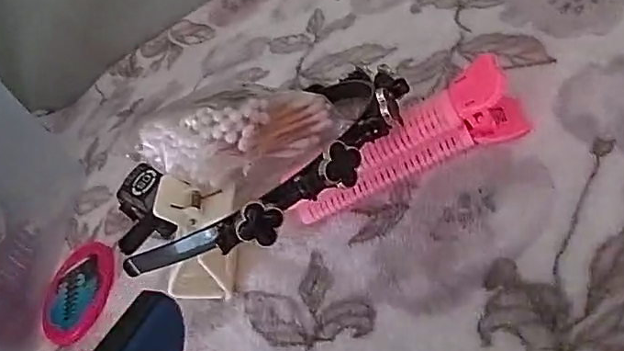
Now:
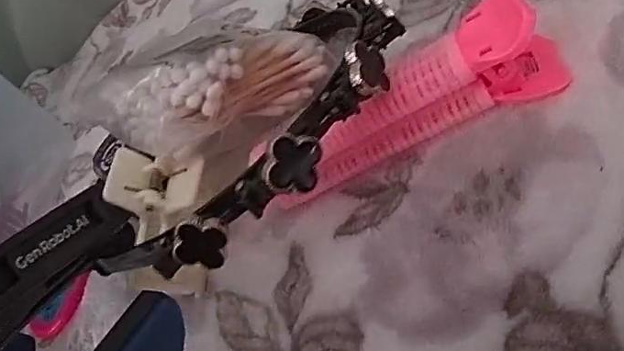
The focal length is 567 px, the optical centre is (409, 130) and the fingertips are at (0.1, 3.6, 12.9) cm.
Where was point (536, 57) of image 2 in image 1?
[505, 111]
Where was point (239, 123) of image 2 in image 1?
[262, 160]
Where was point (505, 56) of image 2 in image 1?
[482, 107]
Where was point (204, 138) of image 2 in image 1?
[234, 169]
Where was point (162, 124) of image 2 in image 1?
[204, 156]
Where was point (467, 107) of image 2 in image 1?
[454, 145]
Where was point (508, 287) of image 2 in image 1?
[487, 270]
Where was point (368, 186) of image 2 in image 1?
[375, 206]
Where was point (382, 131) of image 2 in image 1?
[387, 164]
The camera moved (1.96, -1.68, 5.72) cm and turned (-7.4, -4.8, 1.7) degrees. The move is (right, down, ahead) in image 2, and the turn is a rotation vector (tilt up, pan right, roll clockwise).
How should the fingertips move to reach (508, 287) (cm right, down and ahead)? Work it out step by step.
Same point in image 1: (487, 270)
Lens distortion: small
Corrected for the turn = (487, 270) rotated by (7.4, 4.8, -1.7) degrees = (537, 193)
Shift in y = 193 - 287 = -94 px
Pixels from centre = 193 - 130 = 63 px
Depth = (focal length · move down - pixels from centre · move ahead) / shift = (567 · (-1.68) - 63 · 5.72) / (-94) = (-952.56 - 360.36) / (-94) = -1312.92 / (-94) = 14.0 cm
Right of the camera ≈ 2.5 cm
Down from the camera ≈ 4.0 cm
From the fingertips = (right, down, depth) - fingertips = (2.5, 4.0, 14.0) - (0.1, 3.6, 12.9) = (2.4, 0.4, 1.1) cm
Between the fingers? maybe
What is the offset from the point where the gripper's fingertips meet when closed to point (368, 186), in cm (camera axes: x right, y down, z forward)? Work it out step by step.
Same point in image 1: (375, 206)
Lens distortion: small
Corrected for the turn = (375, 206) rotated by (7.4, 4.8, -1.7) degrees = (424, 132)
Shift in x = 424 - 368 = 56 px
Pixels from centre = 424 - 409 = 15 px
Depth = (focal length · move right - pixels from centre · move ahead) / shift = (567 · 1.96 - 15 · 5.72) / 56 = (1111.32 - 85.8) / 56 = 1025.52 / 56 = 18.3 cm
Right of the camera = (x - centre x) · depth / focal length = (368 - 409) · 18.3 / 567 = -1.3 cm
Down from the camera = (y - centre y) · depth / focal length = (186 - 130) · 18.3 / 567 = 1.8 cm
From the fingertips = (right, down, depth) - fingertips = (-1.3, 1.8, 18.3) - (0.1, 3.6, 12.9) = (-1.4, -1.8, 5.4) cm
Between the fingers? no
